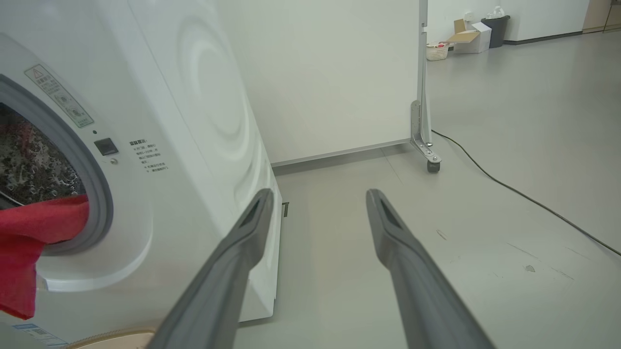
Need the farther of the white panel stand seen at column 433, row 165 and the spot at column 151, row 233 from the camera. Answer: white panel stand seen at column 433, row 165
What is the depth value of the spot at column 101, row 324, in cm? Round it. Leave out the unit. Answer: 50
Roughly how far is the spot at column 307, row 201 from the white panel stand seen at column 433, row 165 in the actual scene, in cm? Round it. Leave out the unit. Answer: 48
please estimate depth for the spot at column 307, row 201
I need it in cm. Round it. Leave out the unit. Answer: 90
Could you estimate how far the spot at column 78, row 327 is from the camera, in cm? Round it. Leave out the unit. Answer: 50
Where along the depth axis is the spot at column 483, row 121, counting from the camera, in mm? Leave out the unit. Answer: 1130
